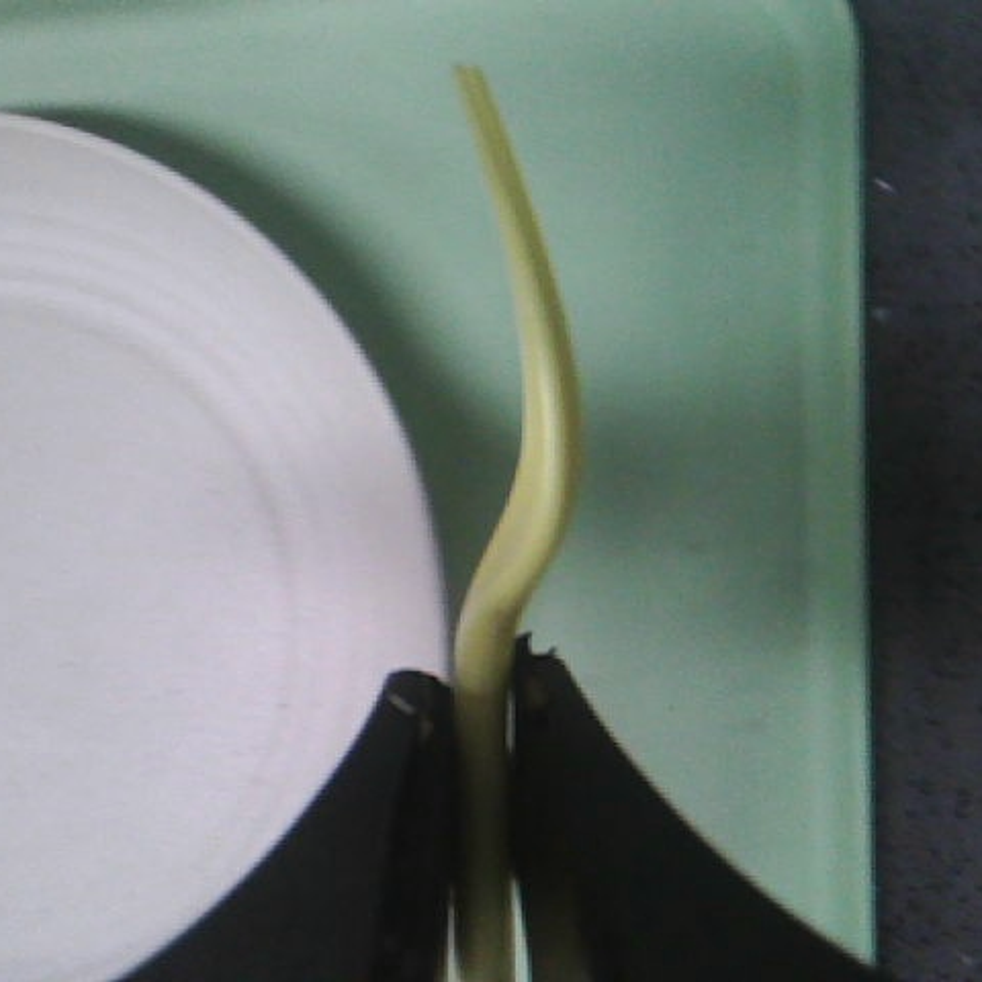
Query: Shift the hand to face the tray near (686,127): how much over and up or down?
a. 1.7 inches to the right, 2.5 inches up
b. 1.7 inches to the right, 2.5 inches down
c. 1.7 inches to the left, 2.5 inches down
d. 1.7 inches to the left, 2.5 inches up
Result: a
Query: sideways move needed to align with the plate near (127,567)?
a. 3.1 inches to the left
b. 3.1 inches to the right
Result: a
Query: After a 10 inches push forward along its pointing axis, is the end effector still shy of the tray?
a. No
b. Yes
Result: a
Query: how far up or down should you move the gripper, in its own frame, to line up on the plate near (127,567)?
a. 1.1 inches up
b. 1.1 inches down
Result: b
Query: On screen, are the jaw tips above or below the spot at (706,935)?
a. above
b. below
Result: a
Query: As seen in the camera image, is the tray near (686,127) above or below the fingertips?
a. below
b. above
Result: b
